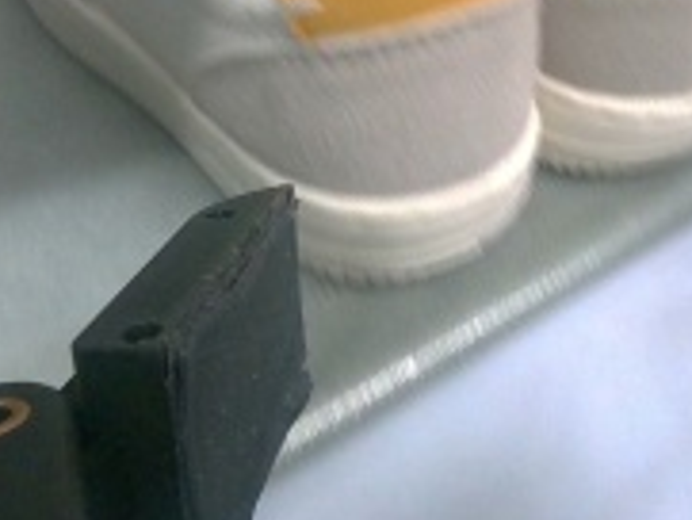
[request] The spot at (254, 246) and the spot at (292, 40): which one is nearer to the camera? Reply in plain English.
[reply] The spot at (254, 246) is in front.
[request] Depth to the spot at (403, 468), please. I need it in millimeters. Reply in plain English.
[reply] Approximately 140 millimeters.
[request] Give me the range from the camera to the spot at (326, 151). I need it in millimeters. Reply in plain English.
[reply] The depth is 141 millimeters.
